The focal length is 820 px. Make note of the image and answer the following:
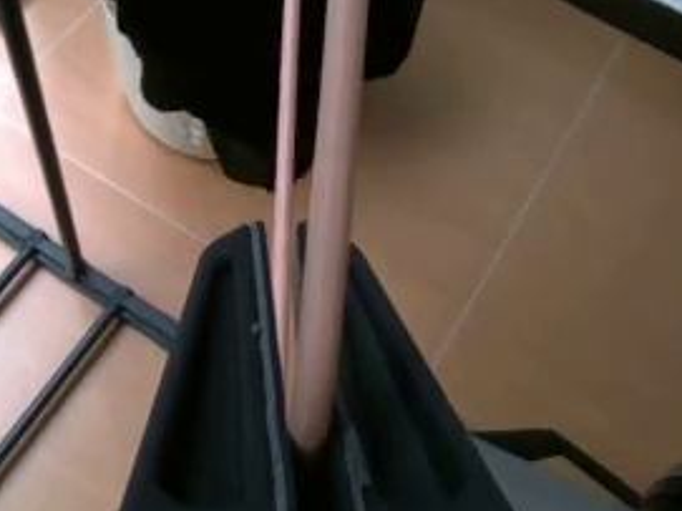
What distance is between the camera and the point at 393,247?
1.298 m

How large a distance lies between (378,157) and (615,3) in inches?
21.66

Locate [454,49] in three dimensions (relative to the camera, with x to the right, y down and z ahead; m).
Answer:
(0.193, -0.363, 1.508)

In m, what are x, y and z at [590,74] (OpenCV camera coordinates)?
(0.429, -0.317, 1.532)

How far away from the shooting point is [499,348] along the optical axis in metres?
1.253

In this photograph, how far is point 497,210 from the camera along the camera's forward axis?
1367 millimetres

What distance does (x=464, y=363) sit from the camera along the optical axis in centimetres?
123.2

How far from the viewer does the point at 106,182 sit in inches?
48.95

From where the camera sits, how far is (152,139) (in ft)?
4.247

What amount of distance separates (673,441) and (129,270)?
81.7cm

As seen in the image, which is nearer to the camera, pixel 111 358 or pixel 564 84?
pixel 111 358

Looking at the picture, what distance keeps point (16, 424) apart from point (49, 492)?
0.101 meters

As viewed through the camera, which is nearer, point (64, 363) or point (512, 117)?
point (64, 363)

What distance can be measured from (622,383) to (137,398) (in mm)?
705

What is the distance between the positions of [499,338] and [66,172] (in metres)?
0.703

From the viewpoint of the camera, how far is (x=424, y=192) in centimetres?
135.5

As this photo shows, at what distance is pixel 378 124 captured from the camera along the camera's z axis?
1.401 meters

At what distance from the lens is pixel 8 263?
1.151m

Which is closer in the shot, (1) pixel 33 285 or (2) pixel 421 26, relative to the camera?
(1) pixel 33 285

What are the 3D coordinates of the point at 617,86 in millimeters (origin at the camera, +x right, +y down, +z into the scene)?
(475, -294, 1530)

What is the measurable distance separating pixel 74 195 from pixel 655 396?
2.993 feet
